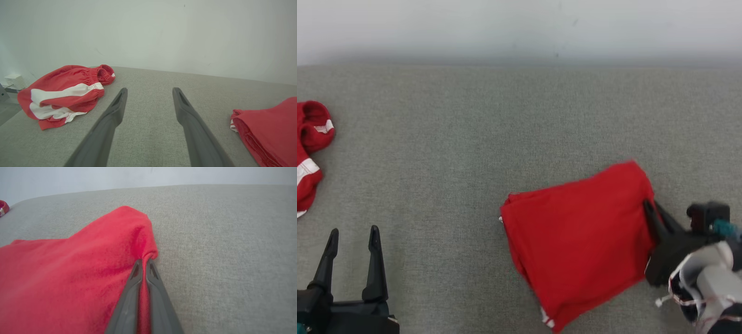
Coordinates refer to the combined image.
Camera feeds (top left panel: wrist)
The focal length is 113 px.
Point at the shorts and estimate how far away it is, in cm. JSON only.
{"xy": [67, 90], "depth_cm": 21.1}
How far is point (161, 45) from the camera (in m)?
0.55
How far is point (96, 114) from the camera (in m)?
0.23
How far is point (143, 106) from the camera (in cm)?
25.4
